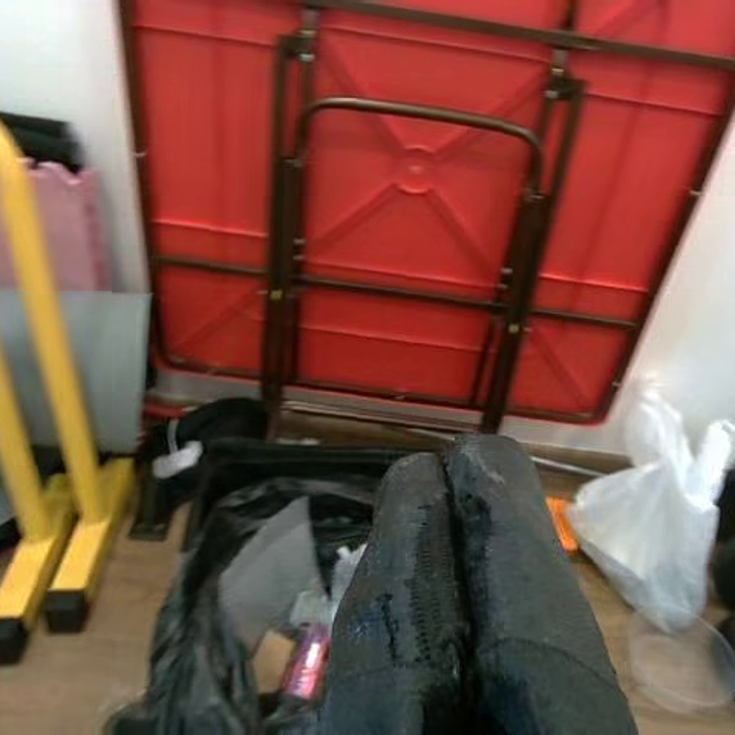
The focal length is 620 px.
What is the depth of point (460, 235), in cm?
100.0
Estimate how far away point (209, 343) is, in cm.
112.1
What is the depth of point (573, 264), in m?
1.030
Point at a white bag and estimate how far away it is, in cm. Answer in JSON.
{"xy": [645, 521], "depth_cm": 109.7}
